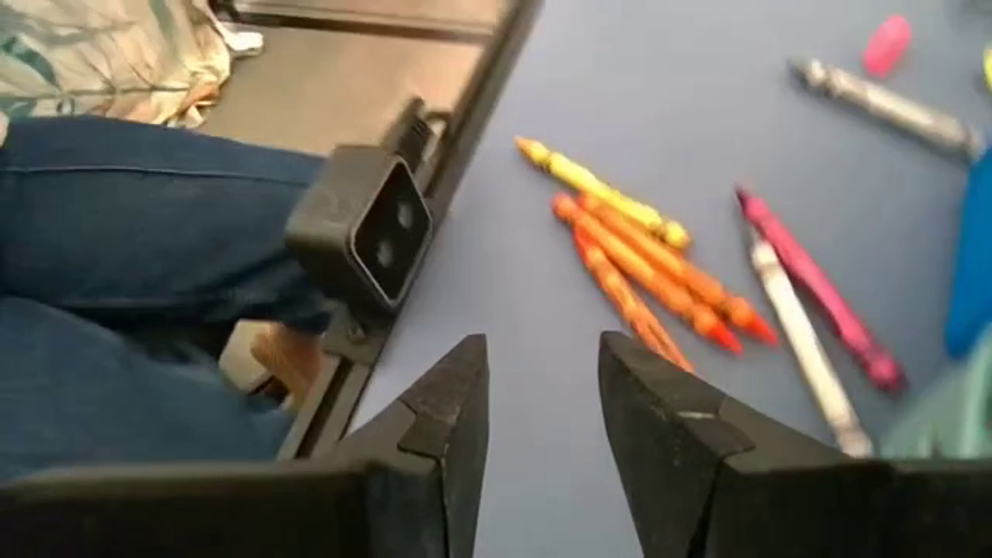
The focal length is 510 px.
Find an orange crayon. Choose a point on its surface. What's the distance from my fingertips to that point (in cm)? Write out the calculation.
Where the fingertips would meet: pixel (546, 365), depth ≈ 10.9 cm
Orange crayon: pixel (670, 293), depth ≈ 18.9 cm
Forward = object depth - fingertip depth = 18.9 - 10.9 = 8.0 cm
Right of the fingertips ≈ 5.4 cm
Down from the fingertips ≈ -1.3 cm
Straight-line distance = sqrt(forward^2 + right^2 + down^2) = sqrt(8.0^2 + 5.4^2 + (-1.3)^2) = 9.7 cm
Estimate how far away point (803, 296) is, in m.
0.187
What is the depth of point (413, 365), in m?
0.194
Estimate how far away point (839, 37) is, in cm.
26.1
